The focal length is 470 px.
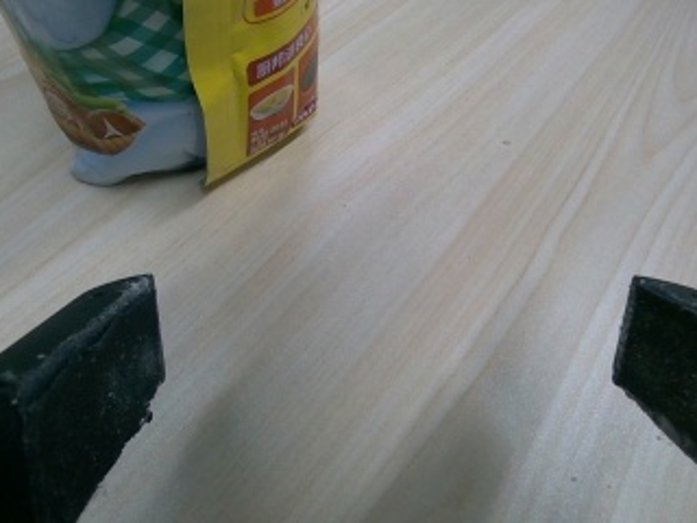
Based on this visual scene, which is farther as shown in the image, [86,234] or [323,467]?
[86,234]

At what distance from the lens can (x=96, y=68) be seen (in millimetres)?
99

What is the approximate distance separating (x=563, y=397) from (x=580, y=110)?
0.12 metres

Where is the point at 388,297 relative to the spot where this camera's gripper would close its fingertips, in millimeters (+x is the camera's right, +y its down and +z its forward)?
(2, 3, 21)

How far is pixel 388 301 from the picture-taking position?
13.4 cm

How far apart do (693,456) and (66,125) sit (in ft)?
0.50

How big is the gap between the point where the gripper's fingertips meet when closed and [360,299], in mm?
21

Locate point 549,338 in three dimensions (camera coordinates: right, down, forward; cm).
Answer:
(5.6, 2.2, 13.2)

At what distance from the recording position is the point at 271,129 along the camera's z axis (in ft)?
0.45

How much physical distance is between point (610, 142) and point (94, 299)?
17.8 centimetres

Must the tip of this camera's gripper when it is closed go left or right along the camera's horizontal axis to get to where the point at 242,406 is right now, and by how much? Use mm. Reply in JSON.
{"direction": "left", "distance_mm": 35}

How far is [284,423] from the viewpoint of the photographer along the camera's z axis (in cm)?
11.5

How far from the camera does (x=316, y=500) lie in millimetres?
107

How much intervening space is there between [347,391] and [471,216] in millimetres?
69

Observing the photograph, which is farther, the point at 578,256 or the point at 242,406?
the point at 578,256

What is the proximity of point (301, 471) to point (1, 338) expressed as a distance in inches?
3.28

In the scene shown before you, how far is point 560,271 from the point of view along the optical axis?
0.14 meters

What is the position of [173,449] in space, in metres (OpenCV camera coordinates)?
(-0.041, 0.044, 0.110)

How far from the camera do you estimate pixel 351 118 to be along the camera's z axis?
170 mm

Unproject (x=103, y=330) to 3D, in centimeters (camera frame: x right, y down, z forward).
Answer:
(-3.6, 1.0, 7.0)

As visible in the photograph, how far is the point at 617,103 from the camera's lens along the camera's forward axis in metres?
0.19

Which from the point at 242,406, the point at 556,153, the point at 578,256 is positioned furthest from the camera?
the point at 556,153

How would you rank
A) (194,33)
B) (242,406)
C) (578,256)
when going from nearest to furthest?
(194,33)
(242,406)
(578,256)

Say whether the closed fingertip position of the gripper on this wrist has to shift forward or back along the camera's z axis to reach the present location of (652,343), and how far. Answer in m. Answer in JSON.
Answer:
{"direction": "back", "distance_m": 0.033}

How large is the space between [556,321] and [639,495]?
46 mm

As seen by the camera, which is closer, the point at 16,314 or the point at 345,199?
the point at 16,314

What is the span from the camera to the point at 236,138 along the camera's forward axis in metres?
0.13
